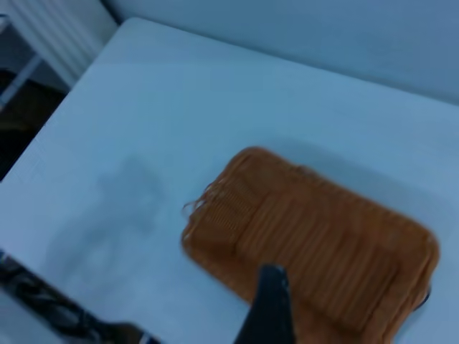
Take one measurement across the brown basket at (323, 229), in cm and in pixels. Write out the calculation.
True span ≈ 31.8 cm
Edge pixels: (193, 202), (412, 309)
Span in pixels = √((412 − 193)² + (309 − 202)²) = 244 px
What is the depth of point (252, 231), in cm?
68.6
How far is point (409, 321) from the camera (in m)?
0.598
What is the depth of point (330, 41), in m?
0.742
